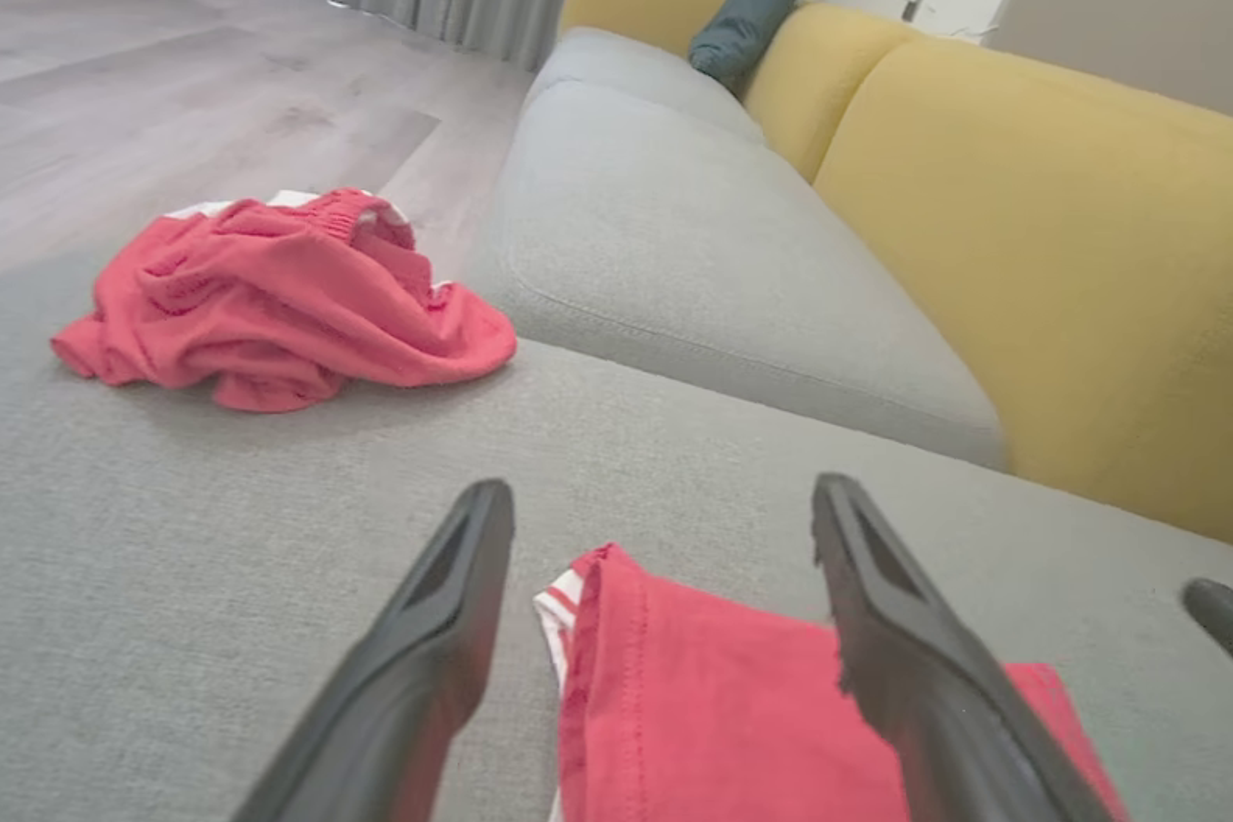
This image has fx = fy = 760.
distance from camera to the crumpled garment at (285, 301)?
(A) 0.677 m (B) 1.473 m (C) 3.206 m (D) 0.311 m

D

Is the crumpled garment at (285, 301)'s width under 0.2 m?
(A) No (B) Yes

B

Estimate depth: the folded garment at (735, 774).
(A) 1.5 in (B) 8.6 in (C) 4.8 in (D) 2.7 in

B

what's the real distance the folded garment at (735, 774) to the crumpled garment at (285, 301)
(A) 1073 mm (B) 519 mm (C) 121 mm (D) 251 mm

D

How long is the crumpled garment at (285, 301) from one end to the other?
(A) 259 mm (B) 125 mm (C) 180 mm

C

